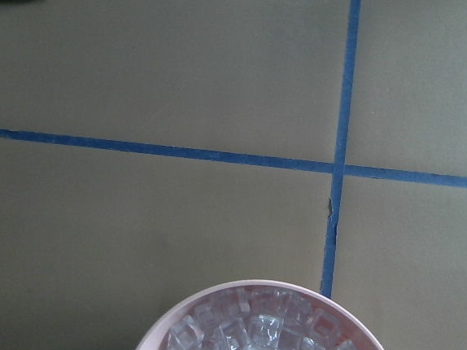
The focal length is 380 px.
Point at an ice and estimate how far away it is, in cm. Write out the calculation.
Location: (323, 324)
Edge pixels: (309, 318), (339, 337)
Size in pixels = sqrt((339 - 309)**2 + (337 - 318)**2) = 36 px
True size ~ 2.9 cm
Depth = focal length * true size / size in pixels = 380 * 2.9 / 36 = 30.6 cm
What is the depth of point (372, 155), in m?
0.360
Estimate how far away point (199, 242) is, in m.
0.367
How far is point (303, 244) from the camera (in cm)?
35.9
